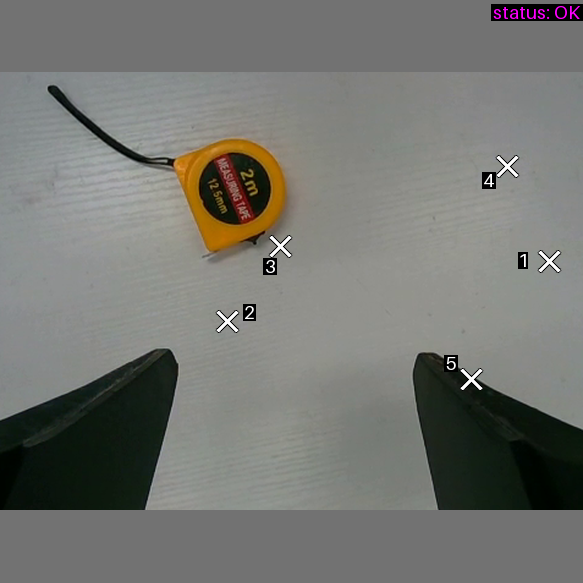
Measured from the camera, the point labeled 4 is twelve inches away.
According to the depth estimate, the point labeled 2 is eleven inches from the camera.
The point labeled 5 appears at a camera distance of four inches.
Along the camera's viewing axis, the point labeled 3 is eleven inches out.
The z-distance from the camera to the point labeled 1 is twelve inches.
